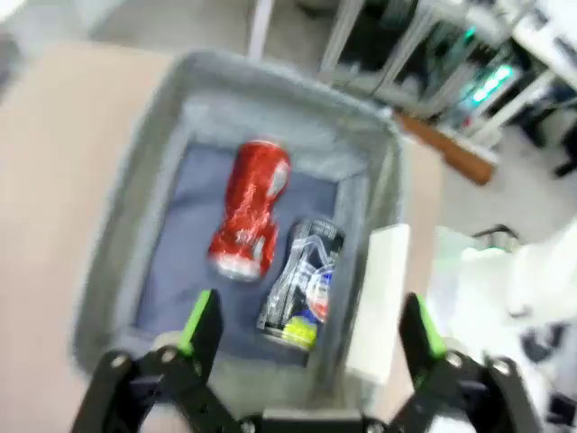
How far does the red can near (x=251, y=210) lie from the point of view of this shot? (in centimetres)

27.2 cm

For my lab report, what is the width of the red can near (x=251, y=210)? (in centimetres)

4.4 cm

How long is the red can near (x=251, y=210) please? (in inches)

5.0 in

